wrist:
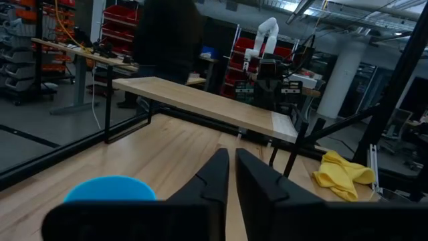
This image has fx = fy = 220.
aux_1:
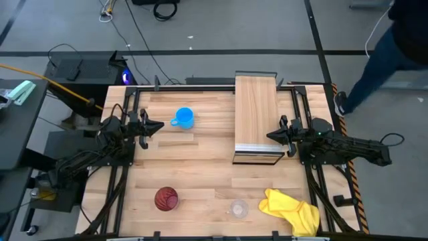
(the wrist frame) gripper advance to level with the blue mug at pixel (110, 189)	10.8 cm.
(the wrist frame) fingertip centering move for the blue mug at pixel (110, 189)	13.1 cm to the left; 10.0 cm down.
